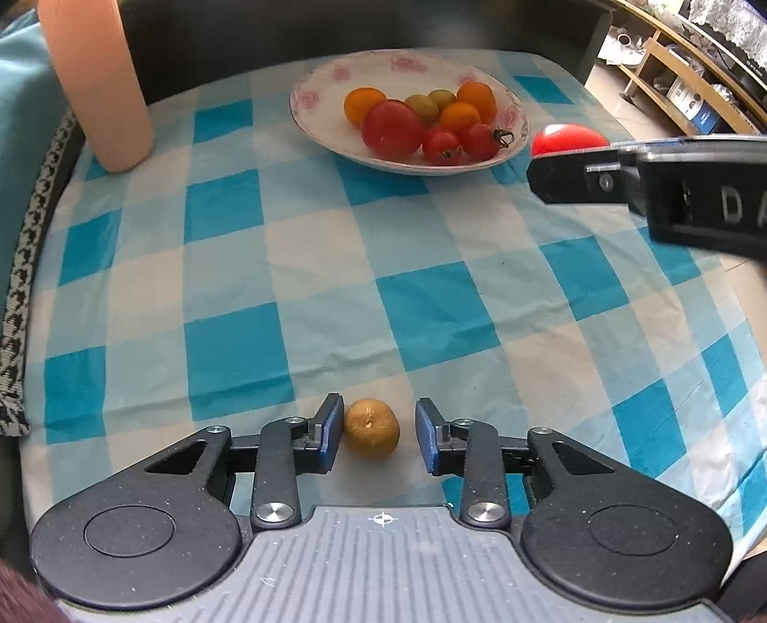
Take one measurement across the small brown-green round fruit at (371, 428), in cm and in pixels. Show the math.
True size ≈ 2.5 cm
Edges: (371, 398), (371, 457)
Apparent size = 457 - 398 = 59 px
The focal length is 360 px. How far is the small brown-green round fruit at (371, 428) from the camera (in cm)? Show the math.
Depth = focal length × true size / apparent size = 360 × 2.5 / 59 = 15.3 cm
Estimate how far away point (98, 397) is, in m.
0.155
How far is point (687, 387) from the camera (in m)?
0.183
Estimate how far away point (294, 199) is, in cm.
22.3
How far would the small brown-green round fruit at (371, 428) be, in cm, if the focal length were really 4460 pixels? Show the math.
Depth = focal length × true size / apparent size = 4460 × 2.5 / 59 = 189.0 cm
